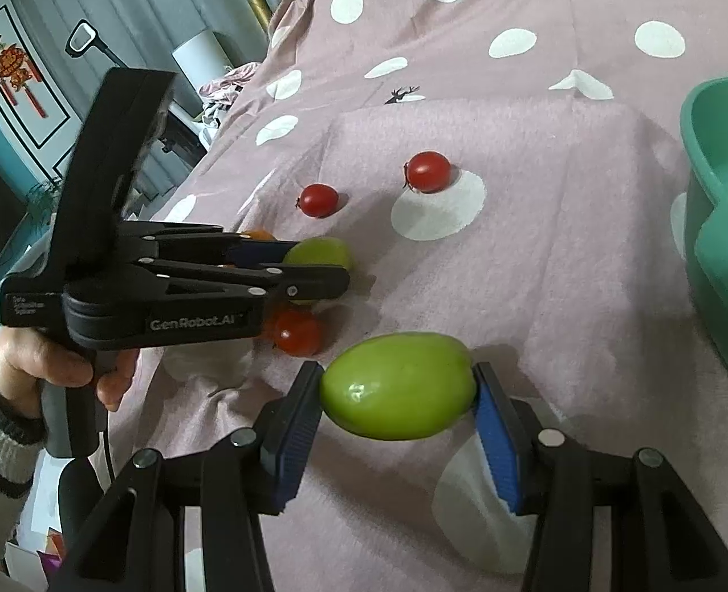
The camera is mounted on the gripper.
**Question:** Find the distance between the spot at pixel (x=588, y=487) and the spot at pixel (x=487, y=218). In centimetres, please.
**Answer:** 17.6 centimetres

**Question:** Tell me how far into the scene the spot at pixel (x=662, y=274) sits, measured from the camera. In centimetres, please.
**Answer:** 11.7 centimetres

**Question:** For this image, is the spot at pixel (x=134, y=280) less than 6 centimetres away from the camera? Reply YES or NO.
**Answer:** NO

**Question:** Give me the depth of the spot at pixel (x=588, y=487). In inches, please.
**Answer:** 2.1 inches

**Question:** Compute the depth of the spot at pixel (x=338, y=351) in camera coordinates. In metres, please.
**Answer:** 0.194 metres

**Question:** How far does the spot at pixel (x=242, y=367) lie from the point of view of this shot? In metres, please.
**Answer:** 0.215 metres

